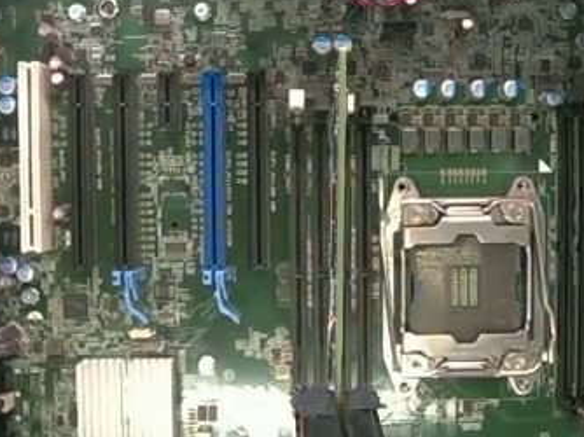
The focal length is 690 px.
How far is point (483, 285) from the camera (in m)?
0.32
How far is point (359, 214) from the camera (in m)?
0.32
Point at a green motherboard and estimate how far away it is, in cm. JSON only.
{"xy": [446, 91], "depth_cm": 31.3}
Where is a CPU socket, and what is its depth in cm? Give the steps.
Location: (467, 308)
Opposite edges: (467, 198), (467, 374)
Span in the image = 374 - 198 = 176 px
True span ≈ 8.2 cm
Distance = focal length * true span / span in the image = 690 * 8.2 / 176 = 32.1 cm
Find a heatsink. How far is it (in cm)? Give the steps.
Location: (125, 395)
Opposite edges: (78, 407), (174, 404)
Span in the image = sqrt((174 - 78)^2 + (407 - 404)^2) = 96 px
True span ≈ 4.4 cm
Distance = focal length * true span / span in the image = 690 * 4.4 / 96 = 31.6 cm
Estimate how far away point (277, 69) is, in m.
0.32
